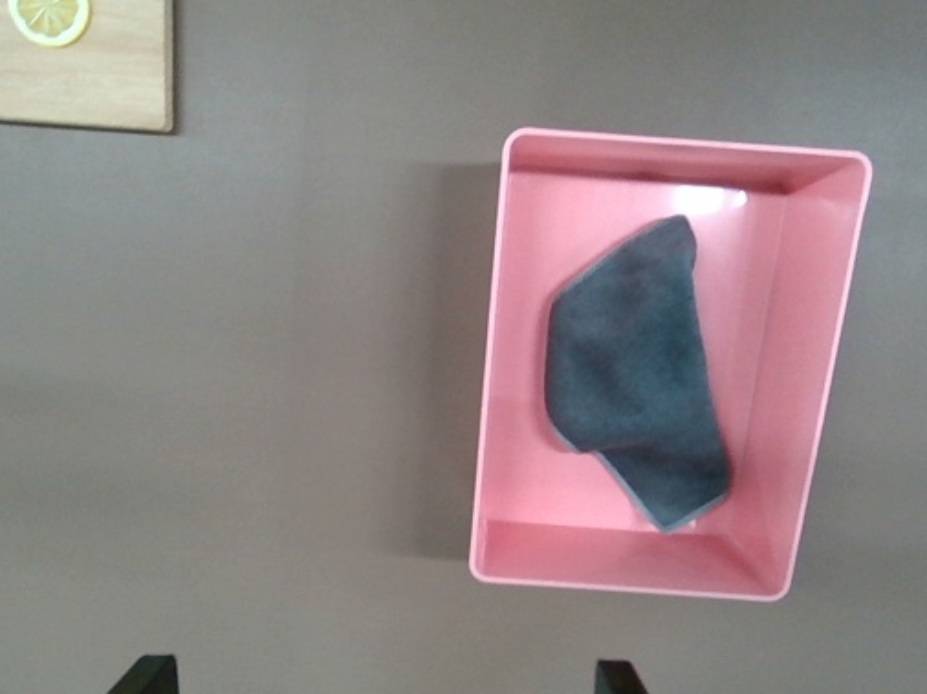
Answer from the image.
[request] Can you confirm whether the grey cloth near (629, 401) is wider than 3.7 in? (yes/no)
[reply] yes
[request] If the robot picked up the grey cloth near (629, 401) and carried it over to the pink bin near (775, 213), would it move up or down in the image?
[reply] up
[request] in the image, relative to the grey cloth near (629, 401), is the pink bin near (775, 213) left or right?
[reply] right
